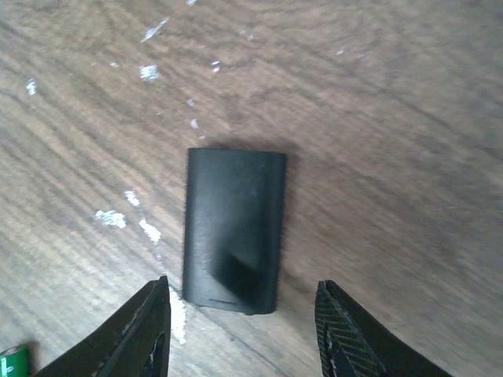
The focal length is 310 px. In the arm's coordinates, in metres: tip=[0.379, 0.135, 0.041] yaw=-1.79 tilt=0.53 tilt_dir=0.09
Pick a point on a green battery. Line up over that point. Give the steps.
Green battery: pixel (14, 357)
Where the gripper would land: (264, 283)
Offset right in the picture ≈ -0.116 m
Offset up in the picture ≈ -0.040 m
Picture right, in the arm's axes = (cos(yaw), sin(yaw)) = (cos(-1.79), sin(-1.79)) = (-0.217, -0.976)
Picture up, in the arm's axes = (-sin(yaw), cos(yaw)) = (0.976, -0.217)
Move = offset right · picture right + offset up · picture up = -0.116 · (-0.217, -0.976) + (-0.040) · (0.976, -0.217) = (-0.014, 0.122) m
New position = tip + move = (0.379, 0.135) + (-0.014, 0.122) = (0.365, 0.257) m
Length of the move = √((-0.014)² + 0.122²) = 0.123 m
Lined up before moving (within 0.02 m)? 0.123 ≥ 0.02, so no
